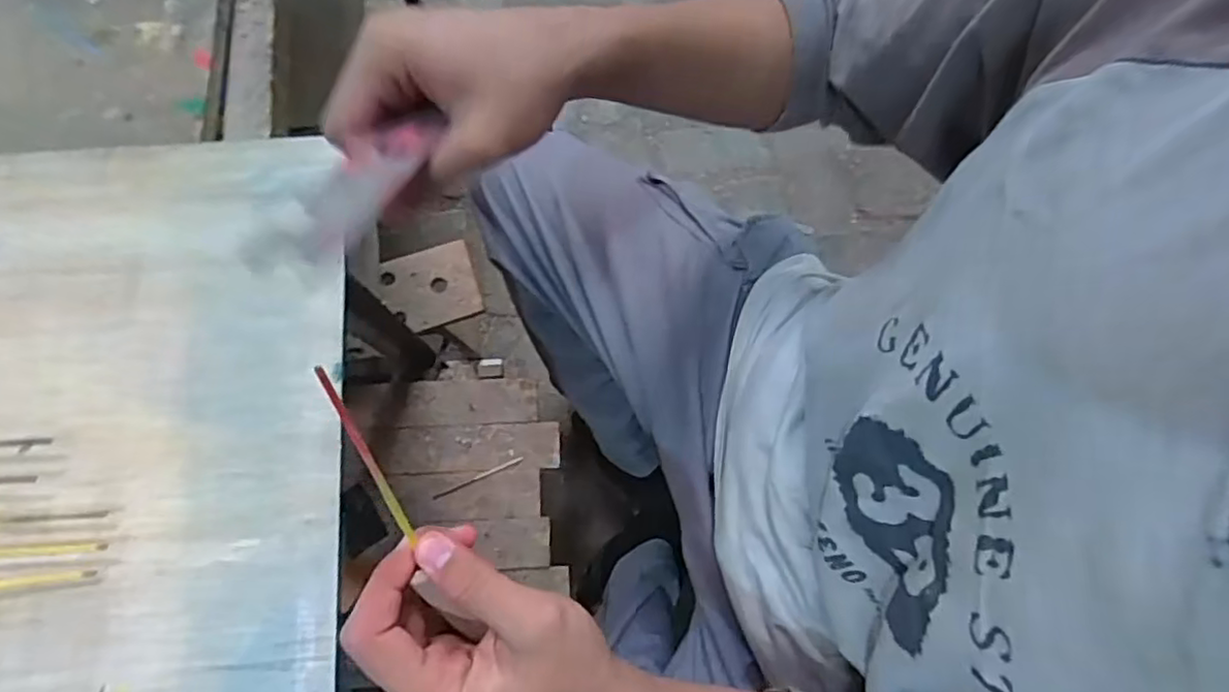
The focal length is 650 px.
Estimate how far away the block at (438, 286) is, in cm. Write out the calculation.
Edge pixels: (382, 301), (474, 273)
True size ≈ 10.8 cm
Size in the image = √((474 - 382)² + (301 - 273)²) = 96 px
Distance = focal length × true size / size in the image = 650 × 10.8 / 96 = 73.1 cm
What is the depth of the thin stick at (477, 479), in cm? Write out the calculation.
Edge pixels: (431, 498), (524, 458)
True size ≈ 10.9 cm
Size in the image = √((524 - 431)² + (498 - 458)²) = 101 px
Distance = focal length × true size / size in the image = 650 × 10.9 / 101 = 70.1 cm
